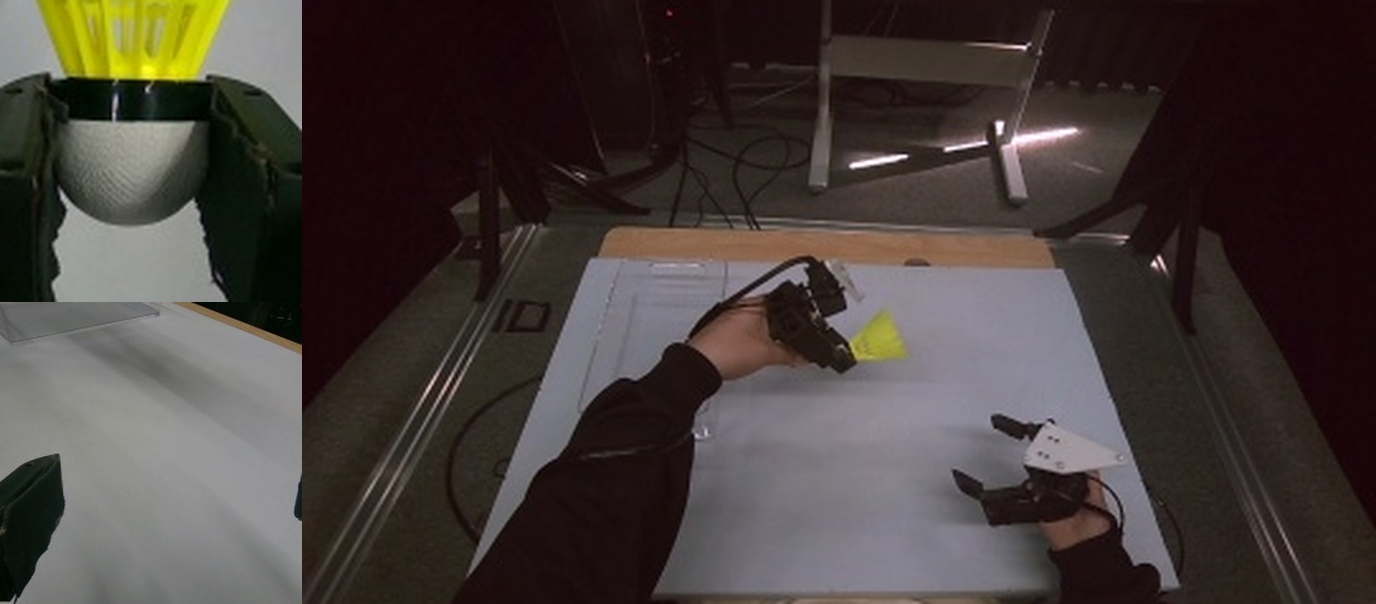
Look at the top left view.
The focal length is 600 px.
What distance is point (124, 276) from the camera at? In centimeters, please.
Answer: 23.7
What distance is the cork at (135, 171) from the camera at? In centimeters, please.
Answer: 9.0
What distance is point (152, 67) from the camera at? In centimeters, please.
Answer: 8.6
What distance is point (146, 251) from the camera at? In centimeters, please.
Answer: 24.1
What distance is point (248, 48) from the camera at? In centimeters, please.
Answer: 26.4
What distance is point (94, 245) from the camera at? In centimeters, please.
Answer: 23.6
